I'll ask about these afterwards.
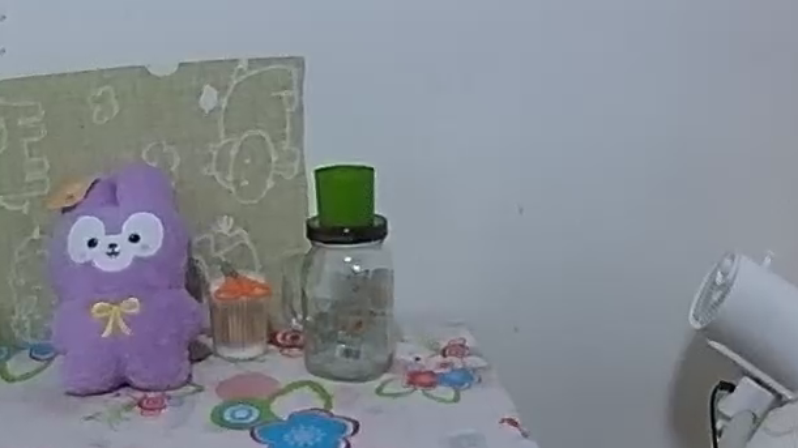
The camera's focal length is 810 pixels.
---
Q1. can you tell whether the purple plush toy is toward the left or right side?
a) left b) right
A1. a

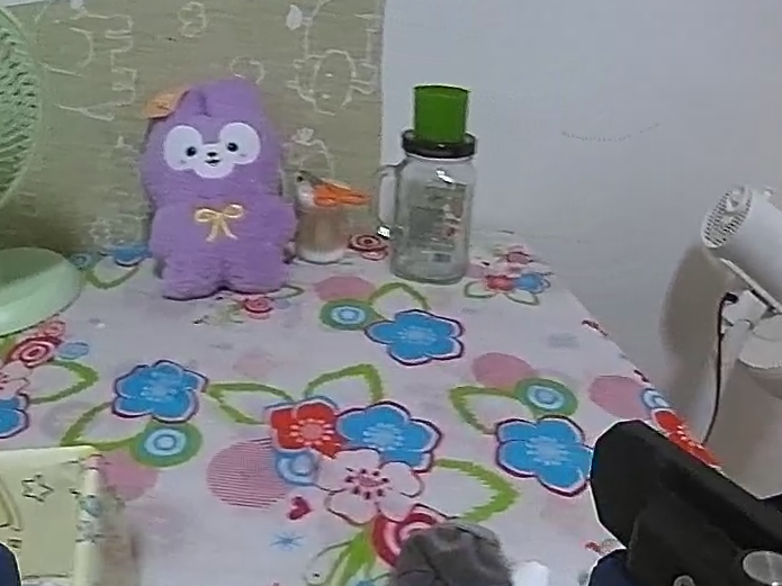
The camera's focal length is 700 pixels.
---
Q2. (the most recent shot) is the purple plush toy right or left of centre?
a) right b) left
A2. b

